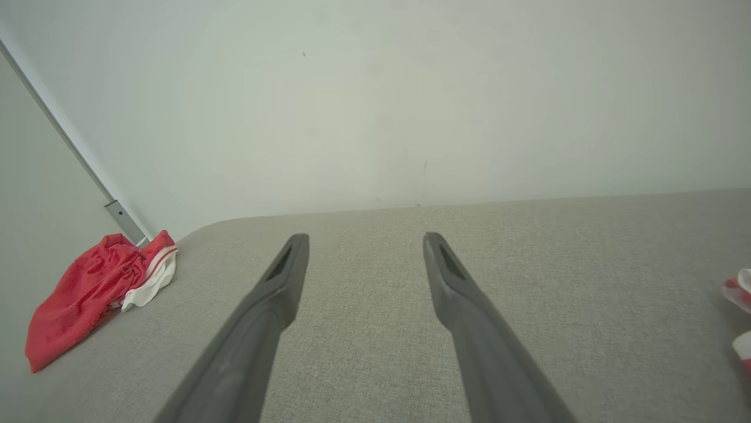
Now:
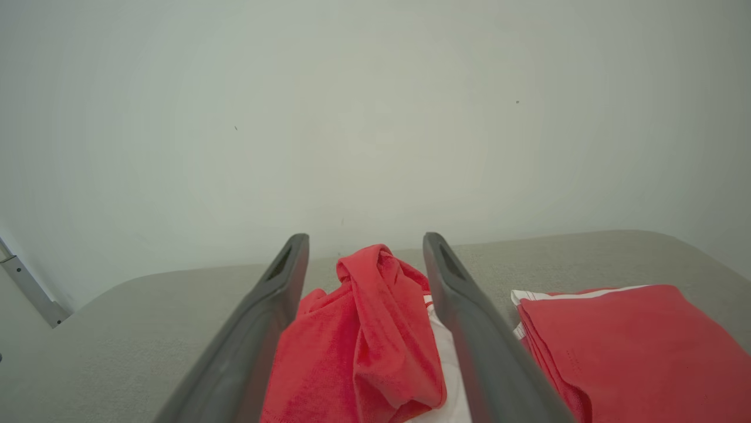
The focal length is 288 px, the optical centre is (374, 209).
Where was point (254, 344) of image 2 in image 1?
on the gripper
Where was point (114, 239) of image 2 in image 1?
[197, 185]
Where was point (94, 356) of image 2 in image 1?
[171, 301]
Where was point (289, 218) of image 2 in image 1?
[364, 163]
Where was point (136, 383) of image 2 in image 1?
[206, 339]
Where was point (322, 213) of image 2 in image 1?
[402, 157]
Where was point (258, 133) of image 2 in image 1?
[329, 60]
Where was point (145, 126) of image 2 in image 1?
[212, 62]
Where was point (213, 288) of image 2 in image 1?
[286, 236]
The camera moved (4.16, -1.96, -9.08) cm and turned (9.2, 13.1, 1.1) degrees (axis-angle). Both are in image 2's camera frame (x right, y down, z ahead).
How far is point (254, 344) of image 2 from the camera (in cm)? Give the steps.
Same point in image 1: it moves with the camera, so can't triangulate
Estimated depth ≈ 6.6 cm
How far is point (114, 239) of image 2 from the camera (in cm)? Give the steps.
Same point in image 1: (197, 185)
Lens distortion: too large to triangulate
Estimated depth ≈ 77.3 cm
